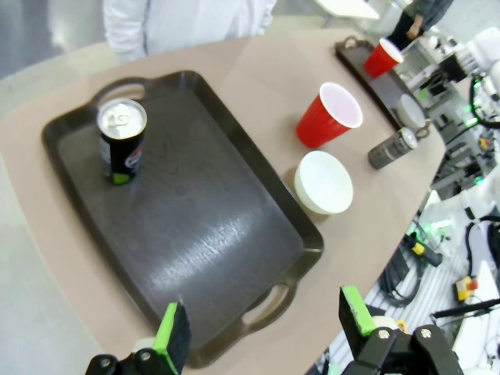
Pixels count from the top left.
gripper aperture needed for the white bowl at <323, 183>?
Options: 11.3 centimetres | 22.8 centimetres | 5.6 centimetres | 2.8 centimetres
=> 11.3 centimetres
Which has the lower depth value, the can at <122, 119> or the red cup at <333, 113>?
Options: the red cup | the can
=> the can
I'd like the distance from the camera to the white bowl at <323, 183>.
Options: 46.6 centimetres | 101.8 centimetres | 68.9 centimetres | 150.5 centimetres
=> 46.6 centimetres
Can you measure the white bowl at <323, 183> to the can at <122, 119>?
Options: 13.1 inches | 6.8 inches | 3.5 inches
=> 13.1 inches
